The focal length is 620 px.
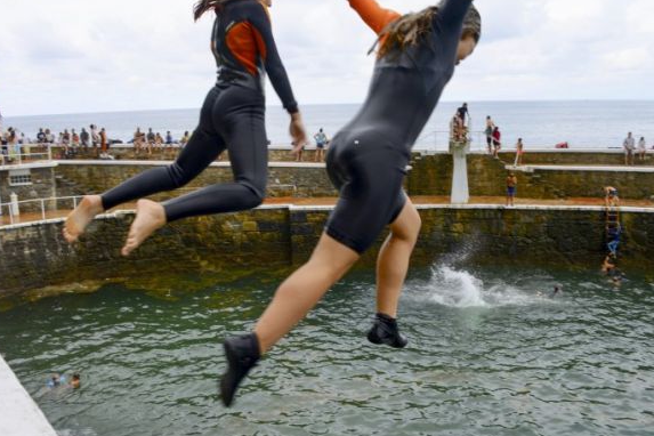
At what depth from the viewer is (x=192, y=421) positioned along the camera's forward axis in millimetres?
14649

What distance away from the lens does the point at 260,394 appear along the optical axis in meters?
16.0

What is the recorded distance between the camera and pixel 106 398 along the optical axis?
52.0 ft

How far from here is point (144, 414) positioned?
593 inches

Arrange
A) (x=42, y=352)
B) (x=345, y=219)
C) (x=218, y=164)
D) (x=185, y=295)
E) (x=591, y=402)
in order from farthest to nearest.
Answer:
(x=218, y=164), (x=185, y=295), (x=42, y=352), (x=591, y=402), (x=345, y=219)

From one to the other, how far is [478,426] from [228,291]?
12.0 m

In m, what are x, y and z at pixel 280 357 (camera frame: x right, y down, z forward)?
(-1.37, 4.09, 18.10)

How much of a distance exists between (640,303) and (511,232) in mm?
5528

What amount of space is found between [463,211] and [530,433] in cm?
1217

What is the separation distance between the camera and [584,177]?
27037 millimetres

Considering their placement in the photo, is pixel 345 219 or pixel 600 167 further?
pixel 600 167

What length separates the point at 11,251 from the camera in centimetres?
2340

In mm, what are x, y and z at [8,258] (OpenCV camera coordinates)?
(-12160, 1546, 23321)

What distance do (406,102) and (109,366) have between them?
17.1 metres

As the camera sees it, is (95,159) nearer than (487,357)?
No

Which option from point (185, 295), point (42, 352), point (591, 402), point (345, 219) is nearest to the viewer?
point (345, 219)

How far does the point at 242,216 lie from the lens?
26.2 meters

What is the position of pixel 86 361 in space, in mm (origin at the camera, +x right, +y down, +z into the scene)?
(-7077, 4207, 18053)

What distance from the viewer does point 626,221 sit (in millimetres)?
24683

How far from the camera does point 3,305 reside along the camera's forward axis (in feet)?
74.7

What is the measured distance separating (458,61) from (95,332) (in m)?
19.8

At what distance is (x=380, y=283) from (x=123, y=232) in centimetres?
2364
